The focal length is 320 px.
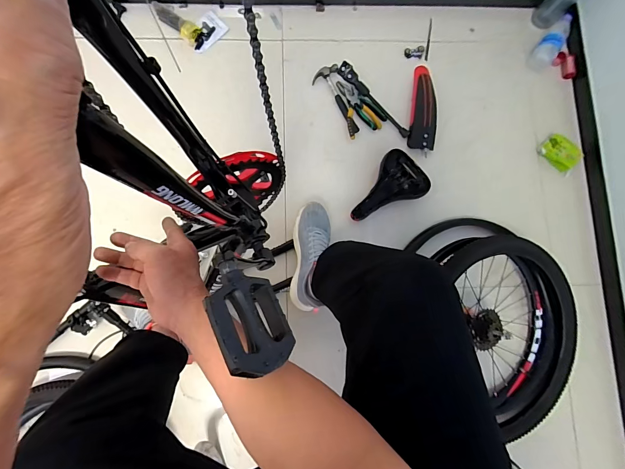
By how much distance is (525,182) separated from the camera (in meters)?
1.016

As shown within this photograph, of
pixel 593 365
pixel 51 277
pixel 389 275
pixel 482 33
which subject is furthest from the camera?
pixel 482 33

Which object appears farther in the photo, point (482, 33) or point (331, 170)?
point (482, 33)

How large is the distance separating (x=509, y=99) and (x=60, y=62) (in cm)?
116.7

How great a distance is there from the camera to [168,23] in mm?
962

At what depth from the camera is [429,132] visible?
3.159 ft

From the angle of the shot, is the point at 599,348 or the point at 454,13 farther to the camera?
the point at 454,13

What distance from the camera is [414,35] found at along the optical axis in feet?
3.461

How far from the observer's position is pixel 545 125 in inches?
39.52

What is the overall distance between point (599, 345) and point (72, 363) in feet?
4.720

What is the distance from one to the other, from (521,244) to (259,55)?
90.0 cm

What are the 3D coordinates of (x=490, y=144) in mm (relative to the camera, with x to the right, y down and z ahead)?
(541, -274, 1032)

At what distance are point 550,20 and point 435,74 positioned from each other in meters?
0.360

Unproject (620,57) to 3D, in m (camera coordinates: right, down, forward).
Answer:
(0.754, -0.432, 0.857)

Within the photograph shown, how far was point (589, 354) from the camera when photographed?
3.004ft

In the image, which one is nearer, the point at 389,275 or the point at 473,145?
the point at 389,275

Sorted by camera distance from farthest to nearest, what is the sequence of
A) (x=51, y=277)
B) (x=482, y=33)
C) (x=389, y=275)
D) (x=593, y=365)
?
(x=482, y=33) > (x=593, y=365) > (x=389, y=275) > (x=51, y=277)

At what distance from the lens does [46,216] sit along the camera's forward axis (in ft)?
0.287

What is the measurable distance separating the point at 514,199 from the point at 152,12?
124.1 cm

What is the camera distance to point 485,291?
0.895 m

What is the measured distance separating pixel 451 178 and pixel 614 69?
446mm

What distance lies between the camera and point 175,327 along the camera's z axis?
0.345m

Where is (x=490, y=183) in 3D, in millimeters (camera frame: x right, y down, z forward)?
(561, -160, 1068)
